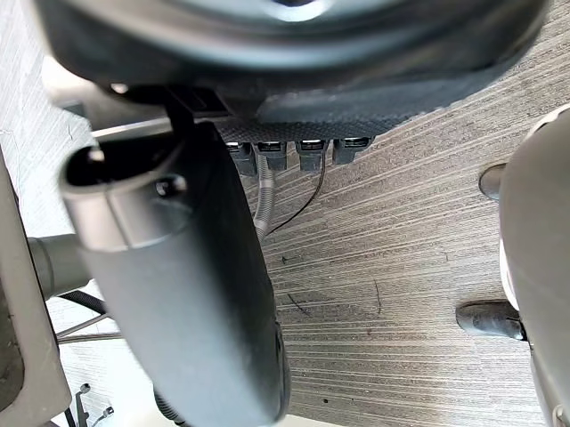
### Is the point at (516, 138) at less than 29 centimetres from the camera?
Nope

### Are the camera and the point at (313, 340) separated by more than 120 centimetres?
Nope

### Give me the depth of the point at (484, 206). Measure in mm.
539 millimetres

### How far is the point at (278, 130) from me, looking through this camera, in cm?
8.5 centimetres

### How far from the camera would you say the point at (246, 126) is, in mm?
82 millimetres

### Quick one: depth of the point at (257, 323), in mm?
76 millimetres

